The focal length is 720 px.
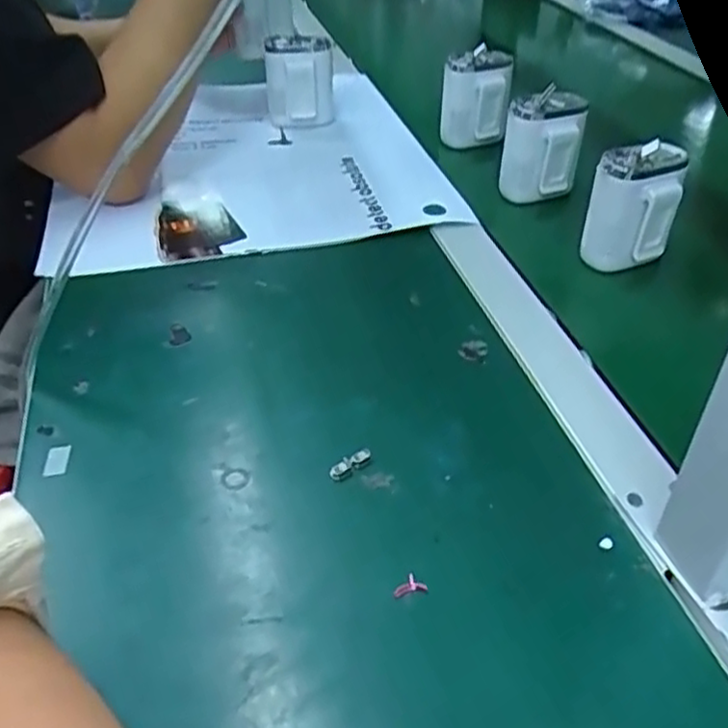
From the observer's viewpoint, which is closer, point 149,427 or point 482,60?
point 149,427

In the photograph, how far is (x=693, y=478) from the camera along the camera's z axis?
308mm

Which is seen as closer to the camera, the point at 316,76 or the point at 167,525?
the point at 167,525

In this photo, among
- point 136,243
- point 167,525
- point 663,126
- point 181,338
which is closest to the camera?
point 167,525

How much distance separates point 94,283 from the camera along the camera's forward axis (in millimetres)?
538

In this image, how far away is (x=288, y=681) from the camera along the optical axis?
29.4cm

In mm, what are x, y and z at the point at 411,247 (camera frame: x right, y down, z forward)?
(37, -91, 561)

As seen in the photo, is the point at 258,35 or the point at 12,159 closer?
the point at 12,159

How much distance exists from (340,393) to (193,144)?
37.7 centimetres

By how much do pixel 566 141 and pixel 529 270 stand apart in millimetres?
120

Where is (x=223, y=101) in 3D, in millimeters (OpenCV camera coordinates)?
(-140, -262, 718)

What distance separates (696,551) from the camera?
31.3 cm

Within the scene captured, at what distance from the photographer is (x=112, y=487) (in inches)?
15.01

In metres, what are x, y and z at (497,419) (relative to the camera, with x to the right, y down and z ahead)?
(0.077, 0.032, 0.415)

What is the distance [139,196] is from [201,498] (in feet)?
1.106

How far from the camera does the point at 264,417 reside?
0.414 meters

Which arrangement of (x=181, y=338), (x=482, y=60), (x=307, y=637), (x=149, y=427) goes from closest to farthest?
(x=307, y=637), (x=149, y=427), (x=181, y=338), (x=482, y=60)

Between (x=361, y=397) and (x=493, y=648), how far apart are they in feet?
0.539

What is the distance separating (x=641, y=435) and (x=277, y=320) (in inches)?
9.39

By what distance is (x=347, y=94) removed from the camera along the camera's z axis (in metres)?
0.724

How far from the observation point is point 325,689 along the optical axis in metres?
0.290

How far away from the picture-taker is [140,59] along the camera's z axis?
58.4 centimetres

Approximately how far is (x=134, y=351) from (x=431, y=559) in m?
0.241
